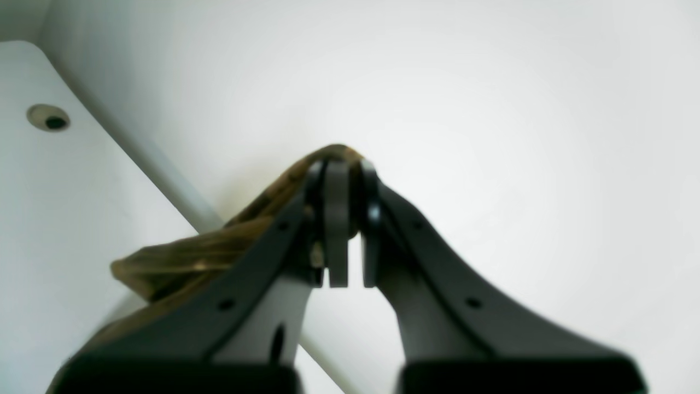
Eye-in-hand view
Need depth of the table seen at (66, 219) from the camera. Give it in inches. 17.5 in
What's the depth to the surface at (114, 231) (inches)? 19.1 in
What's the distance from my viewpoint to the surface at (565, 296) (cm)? 50.2 cm
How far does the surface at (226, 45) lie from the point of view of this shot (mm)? 535 mm
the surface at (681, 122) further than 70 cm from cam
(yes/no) No
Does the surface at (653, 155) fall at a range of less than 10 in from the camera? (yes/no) No
